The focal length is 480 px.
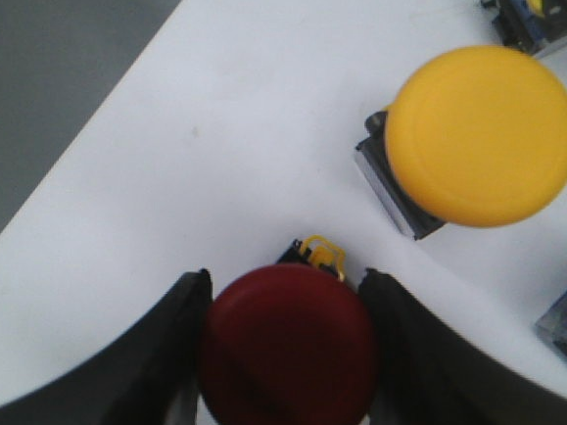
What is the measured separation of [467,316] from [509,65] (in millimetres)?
99

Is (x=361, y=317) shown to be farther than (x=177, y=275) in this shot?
No

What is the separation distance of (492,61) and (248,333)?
7.5 cm

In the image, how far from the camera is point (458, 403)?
0.232 ft

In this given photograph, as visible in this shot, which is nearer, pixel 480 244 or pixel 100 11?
pixel 480 244

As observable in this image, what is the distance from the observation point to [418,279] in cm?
17.2

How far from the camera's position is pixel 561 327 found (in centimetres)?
15.3

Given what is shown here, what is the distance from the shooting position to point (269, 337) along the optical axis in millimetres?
100

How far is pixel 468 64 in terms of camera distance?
0.10 metres

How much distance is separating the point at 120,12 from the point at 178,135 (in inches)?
36.33

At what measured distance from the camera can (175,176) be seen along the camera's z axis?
18.0cm

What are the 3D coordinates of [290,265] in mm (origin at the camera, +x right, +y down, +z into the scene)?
(2, 12, 106)

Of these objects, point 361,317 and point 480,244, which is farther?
point 480,244

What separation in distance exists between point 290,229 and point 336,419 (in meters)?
0.09

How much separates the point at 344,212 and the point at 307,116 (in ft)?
0.13

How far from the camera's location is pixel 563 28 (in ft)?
0.46

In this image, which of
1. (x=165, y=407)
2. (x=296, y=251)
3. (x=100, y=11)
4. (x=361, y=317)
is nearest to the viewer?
(x=165, y=407)

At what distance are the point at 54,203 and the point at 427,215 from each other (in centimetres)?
13.5

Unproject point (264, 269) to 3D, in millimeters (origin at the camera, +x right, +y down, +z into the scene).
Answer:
(-4, 12, 105)

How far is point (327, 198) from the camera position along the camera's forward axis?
175 millimetres

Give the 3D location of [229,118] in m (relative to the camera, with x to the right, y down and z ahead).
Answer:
(-0.020, -0.035, 0.179)

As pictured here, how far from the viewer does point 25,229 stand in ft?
0.60

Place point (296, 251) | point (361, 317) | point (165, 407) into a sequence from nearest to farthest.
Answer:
point (165, 407) < point (361, 317) < point (296, 251)
